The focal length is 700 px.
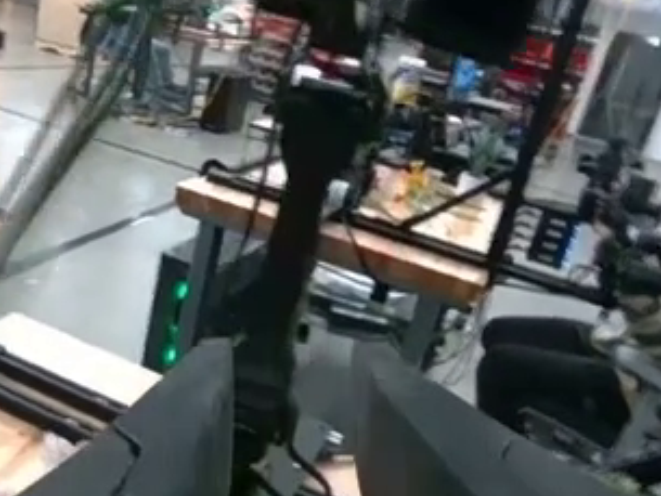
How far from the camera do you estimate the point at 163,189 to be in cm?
454.4

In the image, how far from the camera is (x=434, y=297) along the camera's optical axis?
1.565 m

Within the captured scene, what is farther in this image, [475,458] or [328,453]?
[328,453]

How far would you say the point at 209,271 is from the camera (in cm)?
180.6

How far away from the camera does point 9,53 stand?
16.699ft

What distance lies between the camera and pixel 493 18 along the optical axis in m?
0.232

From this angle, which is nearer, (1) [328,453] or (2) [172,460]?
(2) [172,460]

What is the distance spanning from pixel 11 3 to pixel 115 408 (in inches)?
206.69

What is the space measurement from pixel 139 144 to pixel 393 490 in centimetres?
527.3

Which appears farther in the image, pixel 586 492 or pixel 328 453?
pixel 328 453

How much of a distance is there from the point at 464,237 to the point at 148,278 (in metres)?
1.894

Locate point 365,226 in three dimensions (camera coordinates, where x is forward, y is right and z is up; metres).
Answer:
(1.728, 0.076, 0.052)

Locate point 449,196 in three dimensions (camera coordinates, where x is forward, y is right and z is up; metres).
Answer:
(2.147, 0.342, 0.154)

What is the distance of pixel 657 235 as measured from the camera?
56.75 inches

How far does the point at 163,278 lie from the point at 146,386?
152.5 centimetres

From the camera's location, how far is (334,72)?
57.9 cm

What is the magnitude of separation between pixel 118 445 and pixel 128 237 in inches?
147.46

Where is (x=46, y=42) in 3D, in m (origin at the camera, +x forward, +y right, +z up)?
(5.282, -2.238, 1.624)

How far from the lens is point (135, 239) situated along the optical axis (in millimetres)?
3644

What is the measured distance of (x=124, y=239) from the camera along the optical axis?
3610 millimetres

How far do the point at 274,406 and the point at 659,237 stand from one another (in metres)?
1.057
